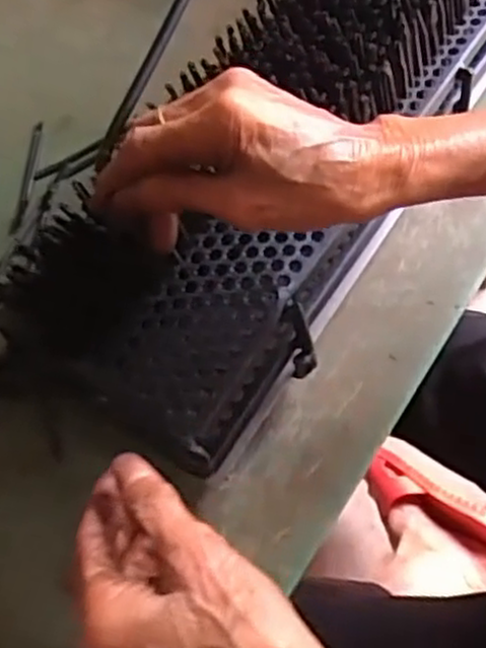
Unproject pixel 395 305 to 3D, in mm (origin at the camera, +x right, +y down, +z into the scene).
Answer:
(103, -15, 504)

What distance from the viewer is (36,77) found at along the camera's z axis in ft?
2.072

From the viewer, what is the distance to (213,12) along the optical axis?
653mm

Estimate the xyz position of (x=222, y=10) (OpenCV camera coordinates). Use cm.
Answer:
(-1.9, -28.8, 65.2)

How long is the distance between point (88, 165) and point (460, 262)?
11.39 inches

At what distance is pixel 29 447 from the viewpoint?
48.5cm

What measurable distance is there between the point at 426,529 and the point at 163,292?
52.4 cm

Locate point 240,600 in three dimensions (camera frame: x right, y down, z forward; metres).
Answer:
(0.001, 0.099, 0.303)

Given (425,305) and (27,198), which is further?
(27,198)

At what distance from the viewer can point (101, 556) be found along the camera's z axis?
343 millimetres

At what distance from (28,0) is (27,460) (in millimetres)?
446

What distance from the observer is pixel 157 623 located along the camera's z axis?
1.002 ft

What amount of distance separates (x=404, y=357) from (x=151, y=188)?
0.726ft

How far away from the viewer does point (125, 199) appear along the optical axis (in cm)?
34.7

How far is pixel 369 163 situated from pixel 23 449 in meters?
0.283

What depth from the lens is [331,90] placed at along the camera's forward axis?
0.424 metres

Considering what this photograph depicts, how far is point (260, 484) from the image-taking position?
463 millimetres

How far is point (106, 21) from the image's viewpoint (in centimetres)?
67.2

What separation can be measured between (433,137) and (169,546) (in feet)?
0.701
